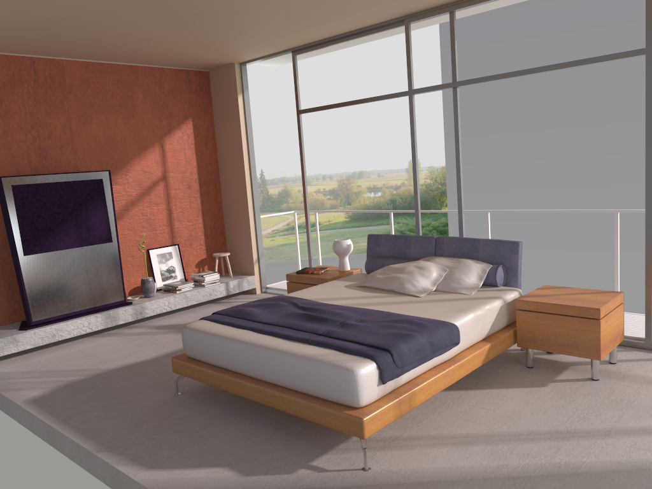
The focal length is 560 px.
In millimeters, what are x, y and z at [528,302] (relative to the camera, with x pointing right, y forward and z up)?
(1560, 4356, -445)

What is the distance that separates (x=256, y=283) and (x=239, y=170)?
1.59m

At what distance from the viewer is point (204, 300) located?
24.0ft

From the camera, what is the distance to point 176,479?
3239 millimetres

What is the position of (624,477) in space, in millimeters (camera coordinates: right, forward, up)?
(1542, 2918, -1206)

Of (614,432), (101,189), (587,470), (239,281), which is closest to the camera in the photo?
(587,470)

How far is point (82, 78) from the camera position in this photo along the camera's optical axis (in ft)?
21.7

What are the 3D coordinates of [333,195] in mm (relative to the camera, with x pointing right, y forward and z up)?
(352, 24964, 2182)

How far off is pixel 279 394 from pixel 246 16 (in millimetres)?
3589

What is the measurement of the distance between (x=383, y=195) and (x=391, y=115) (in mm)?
3508

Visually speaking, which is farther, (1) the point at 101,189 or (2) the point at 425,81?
(2) the point at 425,81

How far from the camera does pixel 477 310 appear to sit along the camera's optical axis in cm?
421

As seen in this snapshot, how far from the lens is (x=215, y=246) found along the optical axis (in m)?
8.10

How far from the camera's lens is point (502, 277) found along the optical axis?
486cm

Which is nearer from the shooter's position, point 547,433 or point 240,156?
point 547,433

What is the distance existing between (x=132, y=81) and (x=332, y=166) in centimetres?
1797

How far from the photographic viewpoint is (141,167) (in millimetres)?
7217

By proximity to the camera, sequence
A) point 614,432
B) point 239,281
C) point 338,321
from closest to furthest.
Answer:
point 614,432 → point 338,321 → point 239,281

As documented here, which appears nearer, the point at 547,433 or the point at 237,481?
the point at 237,481

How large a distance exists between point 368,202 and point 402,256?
775 inches

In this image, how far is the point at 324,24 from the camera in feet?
19.2

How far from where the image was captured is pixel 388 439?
11.5 ft

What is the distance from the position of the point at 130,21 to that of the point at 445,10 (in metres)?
2.96
